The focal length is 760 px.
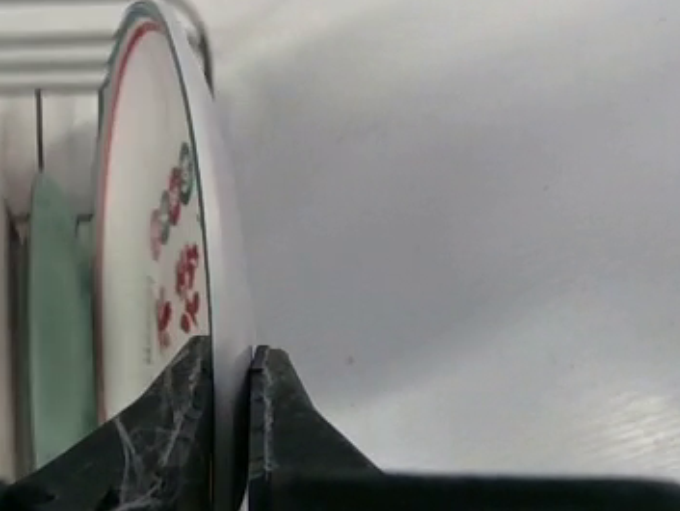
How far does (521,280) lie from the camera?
0.381 metres

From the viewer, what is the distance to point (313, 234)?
377 mm

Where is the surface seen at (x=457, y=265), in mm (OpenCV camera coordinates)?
(57, 5, 380)

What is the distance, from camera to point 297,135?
37.3cm

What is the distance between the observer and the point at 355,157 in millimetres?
375

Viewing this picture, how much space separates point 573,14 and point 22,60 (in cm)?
26.9

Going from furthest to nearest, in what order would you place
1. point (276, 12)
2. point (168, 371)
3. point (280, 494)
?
1. point (276, 12)
2. point (168, 371)
3. point (280, 494)

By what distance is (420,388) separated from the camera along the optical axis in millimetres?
384

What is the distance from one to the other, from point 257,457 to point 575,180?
1.053ft

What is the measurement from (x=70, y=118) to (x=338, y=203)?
140 millimetres

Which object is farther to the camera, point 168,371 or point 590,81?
point 590,81

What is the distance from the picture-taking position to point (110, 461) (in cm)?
8.3

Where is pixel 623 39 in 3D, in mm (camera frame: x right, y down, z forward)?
(133, -102, 374)

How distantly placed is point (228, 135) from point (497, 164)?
132 millimetres

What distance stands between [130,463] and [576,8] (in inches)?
13.74

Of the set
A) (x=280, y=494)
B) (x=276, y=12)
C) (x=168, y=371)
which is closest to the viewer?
(x=280, y=494)

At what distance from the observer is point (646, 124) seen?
0.377 metres

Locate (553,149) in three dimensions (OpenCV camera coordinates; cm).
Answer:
(10.2, -5.1, 37.7)

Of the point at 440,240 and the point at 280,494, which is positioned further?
the point at 440,240

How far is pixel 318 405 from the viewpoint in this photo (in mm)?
383

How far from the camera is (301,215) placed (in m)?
0.376

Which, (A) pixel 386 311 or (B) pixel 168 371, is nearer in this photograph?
(B) pixel 168 371

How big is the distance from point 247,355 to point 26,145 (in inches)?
11.29
